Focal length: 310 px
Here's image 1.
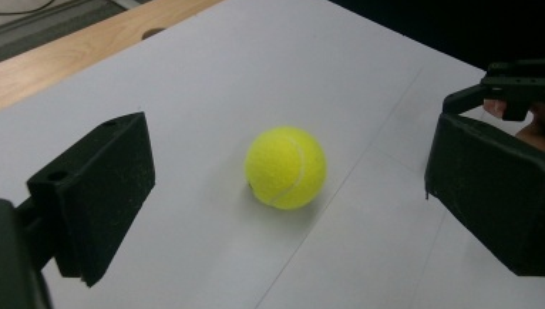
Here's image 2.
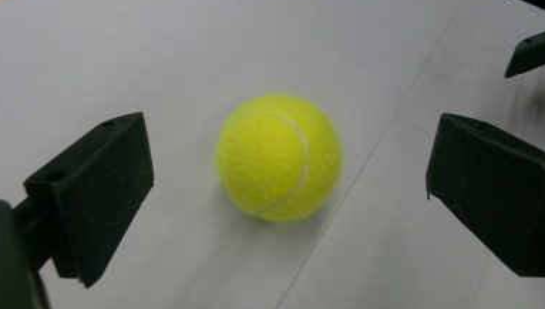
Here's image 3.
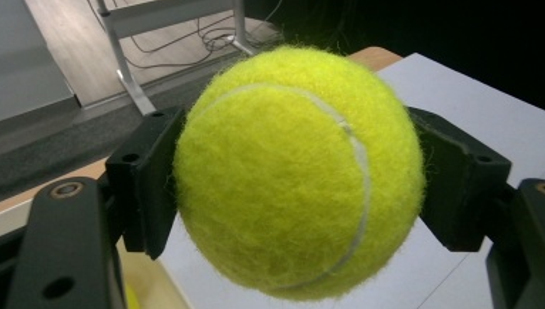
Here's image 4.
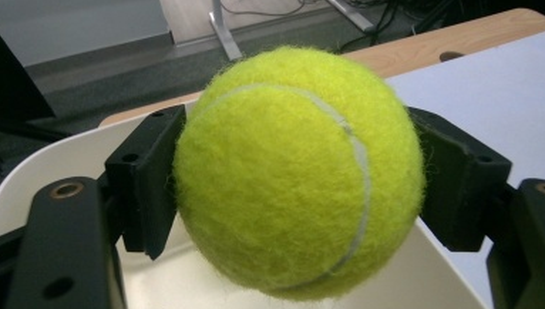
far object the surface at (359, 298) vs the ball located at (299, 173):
The surface at (359, 298).
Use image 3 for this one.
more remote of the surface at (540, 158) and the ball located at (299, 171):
The surface at (540, 158).
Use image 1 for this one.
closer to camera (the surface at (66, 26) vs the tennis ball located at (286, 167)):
The tennis ball located at (286, 167).
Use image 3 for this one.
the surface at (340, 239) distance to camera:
7.3 cm.
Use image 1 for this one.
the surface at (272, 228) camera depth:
25.6 cm.
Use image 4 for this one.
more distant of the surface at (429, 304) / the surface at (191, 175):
The surface at (429, 304).
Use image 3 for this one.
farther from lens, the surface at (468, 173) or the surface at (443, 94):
The surface at (443, 94).
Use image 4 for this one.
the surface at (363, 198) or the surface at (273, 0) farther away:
The surface at (273, 0).
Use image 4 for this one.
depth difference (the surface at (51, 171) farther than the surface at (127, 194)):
10.6 cm.
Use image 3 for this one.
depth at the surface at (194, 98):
172.8 cm.
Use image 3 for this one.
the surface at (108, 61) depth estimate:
201.9 cm.
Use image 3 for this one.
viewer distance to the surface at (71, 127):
153.2 cm.
